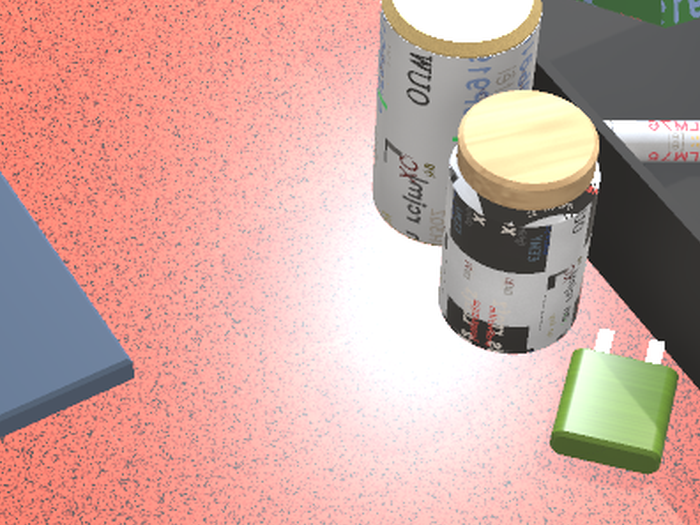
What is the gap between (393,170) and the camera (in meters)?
0.883

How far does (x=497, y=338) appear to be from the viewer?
2.802 feet

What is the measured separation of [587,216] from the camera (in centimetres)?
81.6

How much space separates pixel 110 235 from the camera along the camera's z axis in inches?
35.73

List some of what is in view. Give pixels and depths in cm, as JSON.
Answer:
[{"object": "plug", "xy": [616, 407], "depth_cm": 83.0}]

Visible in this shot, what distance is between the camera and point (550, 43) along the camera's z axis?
99.4cm

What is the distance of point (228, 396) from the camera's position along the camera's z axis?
33.46 inches
